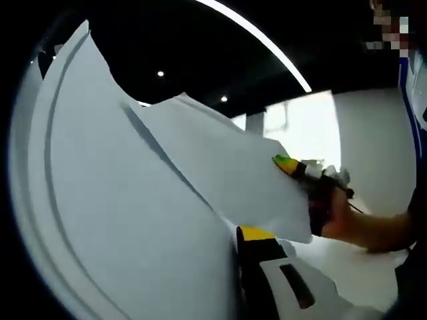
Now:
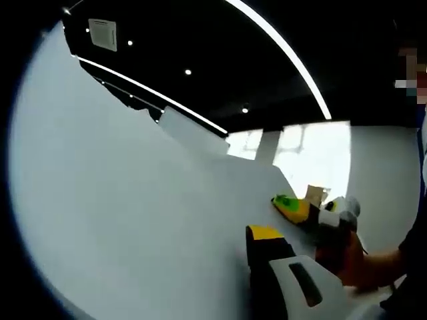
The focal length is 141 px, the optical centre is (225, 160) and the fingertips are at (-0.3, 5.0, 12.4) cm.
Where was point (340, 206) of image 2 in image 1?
[329, 171]
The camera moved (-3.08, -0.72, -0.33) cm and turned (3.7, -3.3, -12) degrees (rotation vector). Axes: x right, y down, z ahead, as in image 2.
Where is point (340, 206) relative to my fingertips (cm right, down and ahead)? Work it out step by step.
Same point in image 1: (329, 171)
Lens distortion: too large to triangulate
Estimated depth ≈ 18.2 cm
Right of the camera ≈ 20.9 cm
Down from the camera ≈ 8.3 cm
Offset = (right, down, depth) − fingertips = (20.9, 8.3, 18.2) − (-0.3, 5.0, 12.4) = (21.2, 3.3, 5.8) cm
Between the fingers? no
